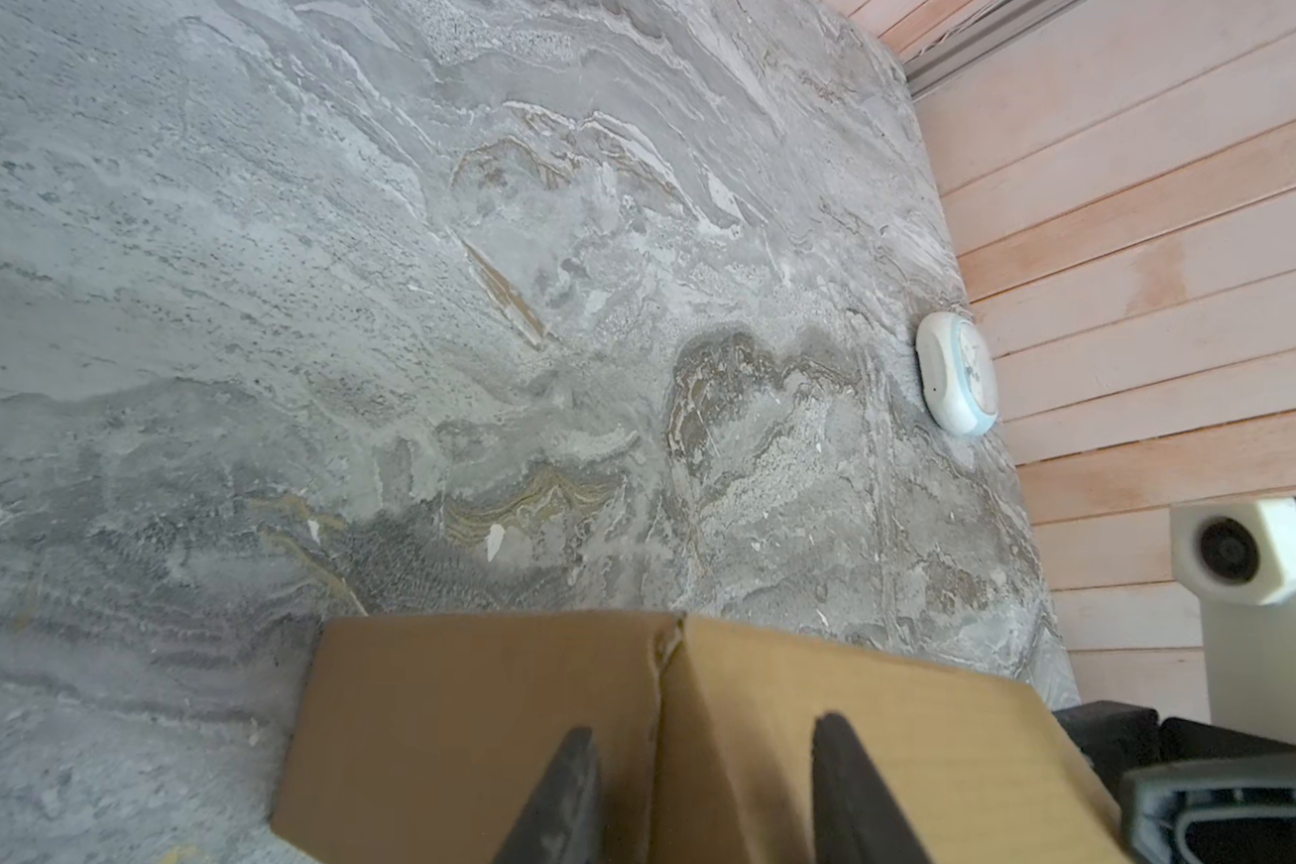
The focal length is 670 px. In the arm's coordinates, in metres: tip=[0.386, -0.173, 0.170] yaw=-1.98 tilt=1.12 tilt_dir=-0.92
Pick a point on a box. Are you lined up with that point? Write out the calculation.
Box: at (442, 706)
Going straight down, the gripper lands at: (662, 760)
Offset right in the image ~ 0.002 m
Offset up in the image ~ 0.008 m
Image right, in the arm's axes = (cos(yaw), sin(yaw)) = (cos(-1.98), sin(-1.98)) = (-0.398, -0.917)
Image up, in the arm's axes = (-sin(yaw), cos(yaw)) = (0.917, -0.398)
Move = offset right * image right + offset up * image up = 0.002 * (-0.398, -0.917) + 0.008 * (0.917, -0.398) = (0.007, -0.005) m
New position = tip + move = (0.386, -0.173) + (0.007, -0.005) = (0.393, -0.178) m
Length of the move = sqrt(0.007**2 + (-0.005)**2) = 0.009 m
Lined up (within 0.02 m)? 0.009 < 0.02, so yes
